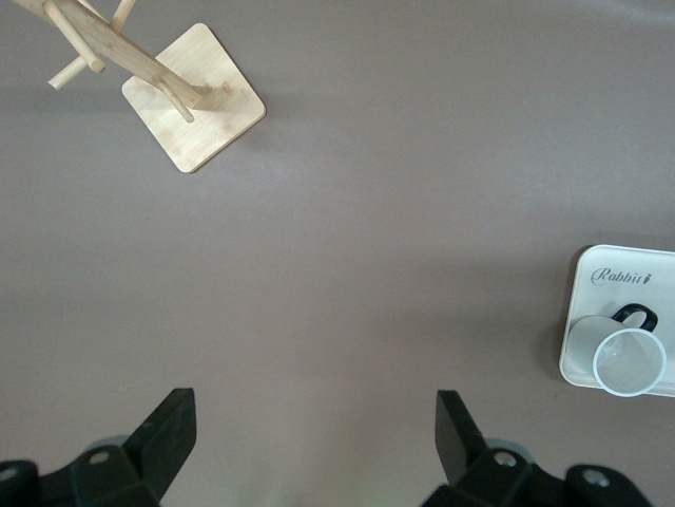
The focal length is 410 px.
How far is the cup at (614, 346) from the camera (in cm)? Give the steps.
Real span: about 10.9 cm
Edge pixels: (606, 317), (629, 396)
Span in the image = sqrt((629 - 606)^2 + (396 - 317)^2) = 82 px
Depth = focal length * real span / span in the image = 410 * 10.9 / 82 = 54.5 cm
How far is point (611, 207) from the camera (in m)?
0.606
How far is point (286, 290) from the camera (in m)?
0.642
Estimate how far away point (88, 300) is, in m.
0.658
